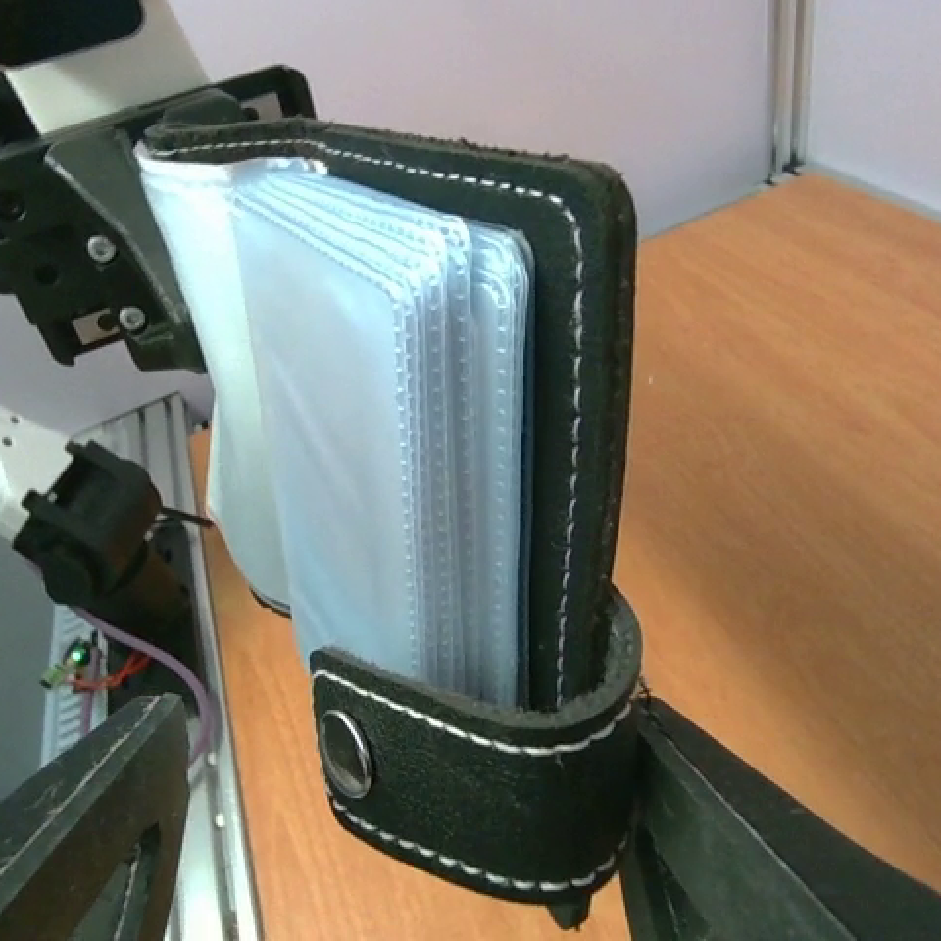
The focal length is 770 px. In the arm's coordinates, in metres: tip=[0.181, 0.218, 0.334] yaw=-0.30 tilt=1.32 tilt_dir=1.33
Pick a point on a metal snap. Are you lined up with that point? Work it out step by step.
Metal snap: at (344, 745)
Spot straight below the gripper: (397, 738)
Offset right in the picture ~ -0.004 m
Offset up in the picture ~ -0.004 m
Picture right, in the arm's axes = (cos(yaw), sin(yaw)) = (cos(-0.30), sin(-0.30)) = (0.955, -0.296)
Picture up, in the arm's axes = (-sin(yaw), cos(yaw)) = (0.296, 0.955)
Move = offset right * picture right + offset up * picture up = -0.004 * (0.955, -0.296) + (-0.004) * (0.296, 0.955) = (-0.005, -0.003) m
Goal = tip + move = (0.181, 0.218) + (-0.005, -0.003) = (0.176, 0.215) m
Distance to move = sqrt((-0.005)**2 + (-0.003)**2) = 0.006 m
Lined up (within 0.02 m)? 0.006 < 0.02, so yes
